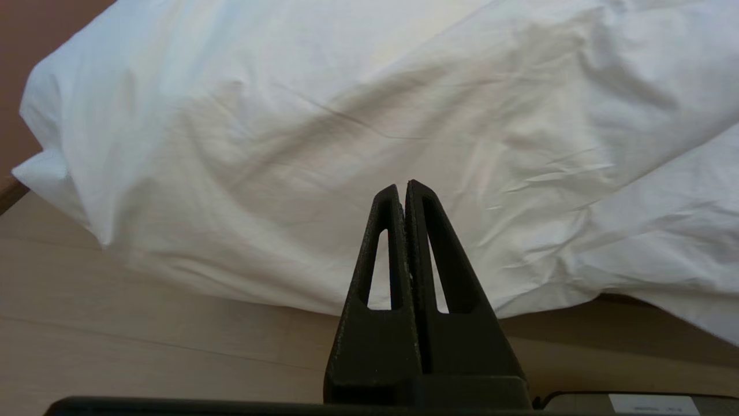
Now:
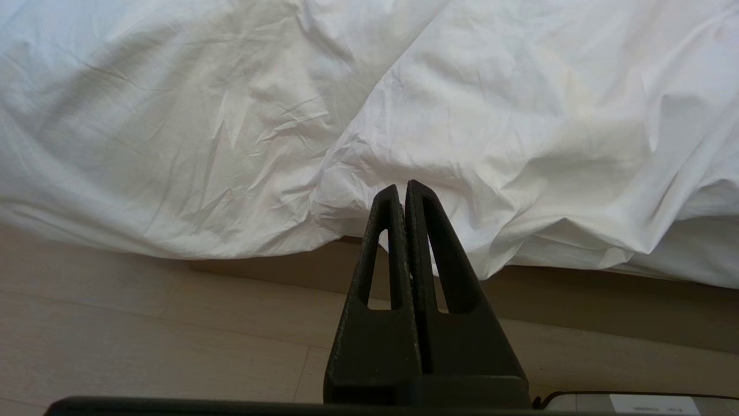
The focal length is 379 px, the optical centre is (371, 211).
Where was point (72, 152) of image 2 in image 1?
[274, 206]
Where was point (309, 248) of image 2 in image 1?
[537, 309]
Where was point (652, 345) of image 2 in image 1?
out of view
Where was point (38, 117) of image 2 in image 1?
[244, 167]
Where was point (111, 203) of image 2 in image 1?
[308, 262]
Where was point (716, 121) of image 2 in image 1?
out of view
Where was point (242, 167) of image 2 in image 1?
[480, 222]
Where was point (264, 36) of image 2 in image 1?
[540, 75]
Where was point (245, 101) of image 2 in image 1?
[496, 148]
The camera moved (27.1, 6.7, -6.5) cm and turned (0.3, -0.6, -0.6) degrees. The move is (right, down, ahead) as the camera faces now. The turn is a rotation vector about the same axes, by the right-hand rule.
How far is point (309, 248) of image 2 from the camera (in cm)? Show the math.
In image 1: (537, 309)
Lens distortion: small
With the camera's turn undone = (537, 309) rotated by (-0.3, 0.6, 0.6) degrees = (541, 313)
Parallax in x = 541 − 309 = 232 px
Pixels from centre = 541 − 371 = 170 px
Depth = (focal length × move right − pixels from centre × move ahead) / parallax = (379 × 27.1 − 170 × (-6.5)) / 232 = (10270.9 − (-1105)) / 232 = 11375.9 / 232 = 49.0 cm
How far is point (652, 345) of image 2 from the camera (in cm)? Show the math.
In image 1: out of view, so can't triangulate
Estimated depth ≈ 75.1 cm
